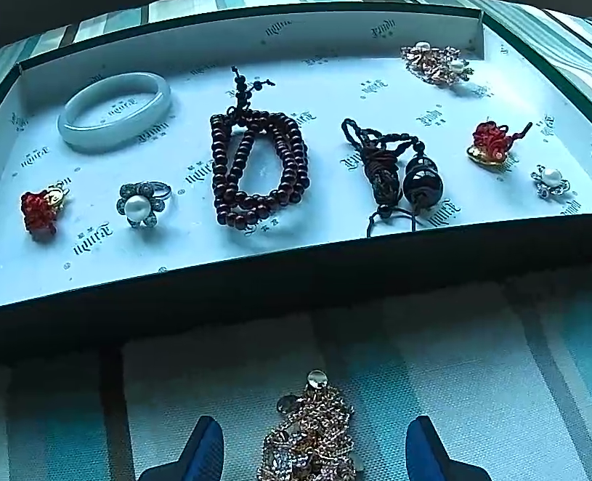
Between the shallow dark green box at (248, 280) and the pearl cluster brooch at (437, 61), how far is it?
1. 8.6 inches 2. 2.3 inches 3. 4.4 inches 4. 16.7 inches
1

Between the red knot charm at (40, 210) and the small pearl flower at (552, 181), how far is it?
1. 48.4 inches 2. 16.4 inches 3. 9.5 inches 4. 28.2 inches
3

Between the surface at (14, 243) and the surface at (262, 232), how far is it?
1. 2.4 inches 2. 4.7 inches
2

